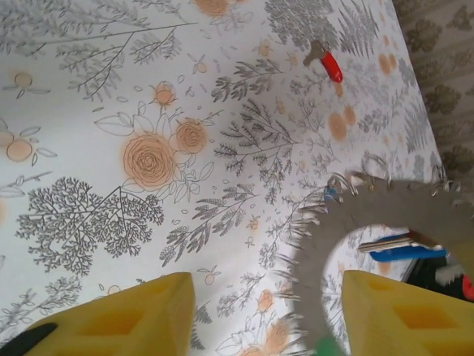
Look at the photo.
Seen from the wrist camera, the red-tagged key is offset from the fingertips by 0.084 metres to the right.
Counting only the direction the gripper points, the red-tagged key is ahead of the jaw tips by 0.363 metres.
